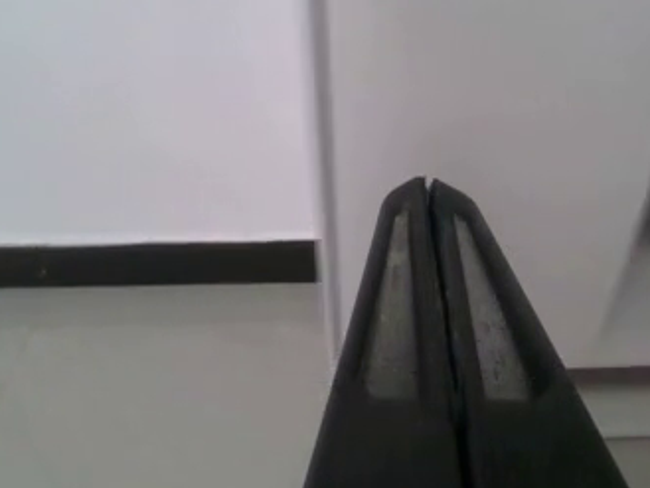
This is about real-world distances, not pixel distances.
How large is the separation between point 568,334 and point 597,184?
0.147 meters

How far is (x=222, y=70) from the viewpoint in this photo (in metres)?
0.573

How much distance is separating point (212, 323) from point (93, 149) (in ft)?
0.683

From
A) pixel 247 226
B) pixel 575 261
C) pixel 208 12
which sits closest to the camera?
pixel 575 261

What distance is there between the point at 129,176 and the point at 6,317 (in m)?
0.208

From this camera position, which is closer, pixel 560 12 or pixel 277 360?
pixel 560 12

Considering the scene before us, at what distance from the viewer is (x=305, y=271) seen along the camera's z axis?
71.0 cm

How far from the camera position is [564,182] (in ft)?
1.268

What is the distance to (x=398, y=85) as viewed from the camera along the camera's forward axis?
1.133 feet

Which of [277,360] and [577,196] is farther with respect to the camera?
[277,360]

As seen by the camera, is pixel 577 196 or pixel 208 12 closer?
pixel 577 196

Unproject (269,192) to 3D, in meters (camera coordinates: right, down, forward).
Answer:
(-0.055, -0.053, 0.653)

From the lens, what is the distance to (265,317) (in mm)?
686

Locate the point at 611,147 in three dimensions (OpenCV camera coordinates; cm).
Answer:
(17.0, -5.8, 36.9)

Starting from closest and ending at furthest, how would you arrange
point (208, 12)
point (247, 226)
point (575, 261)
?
point (575, 261) < point (208, 12) < point (247, 226)

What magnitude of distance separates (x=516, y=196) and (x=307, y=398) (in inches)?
12.60

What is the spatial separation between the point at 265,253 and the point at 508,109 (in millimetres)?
388

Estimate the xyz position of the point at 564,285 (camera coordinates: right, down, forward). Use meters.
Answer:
(0.170, 0.029, 0.449)

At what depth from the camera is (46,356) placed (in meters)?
0.666

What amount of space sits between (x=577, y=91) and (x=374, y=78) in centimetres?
11.4

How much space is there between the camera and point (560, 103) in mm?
352

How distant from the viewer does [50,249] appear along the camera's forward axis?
2.266 ft

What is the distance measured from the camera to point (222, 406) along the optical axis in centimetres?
62.0
